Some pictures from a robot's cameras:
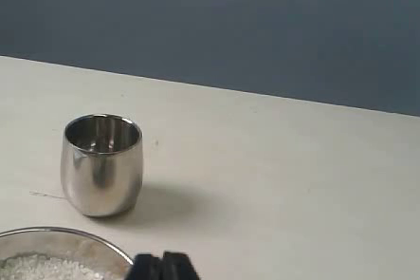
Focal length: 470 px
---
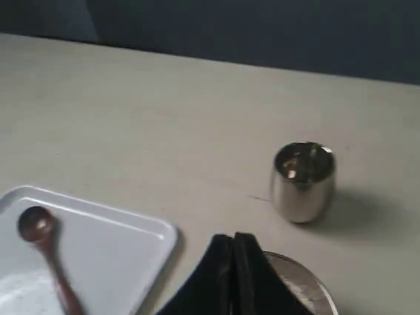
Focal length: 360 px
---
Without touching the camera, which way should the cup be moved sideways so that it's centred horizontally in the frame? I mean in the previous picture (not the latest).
right
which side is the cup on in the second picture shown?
right
